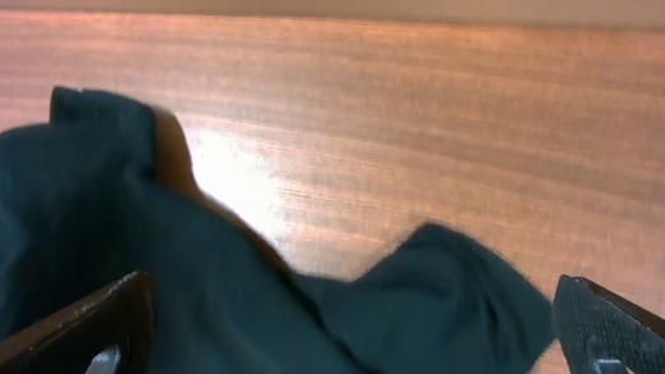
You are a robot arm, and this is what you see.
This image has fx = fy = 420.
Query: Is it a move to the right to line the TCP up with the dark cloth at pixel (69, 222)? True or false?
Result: false
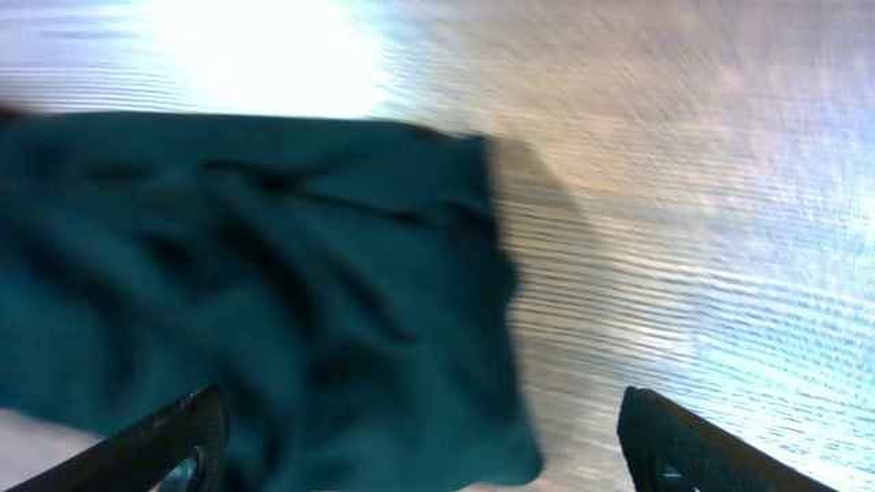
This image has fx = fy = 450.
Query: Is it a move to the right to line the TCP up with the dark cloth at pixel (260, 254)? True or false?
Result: false
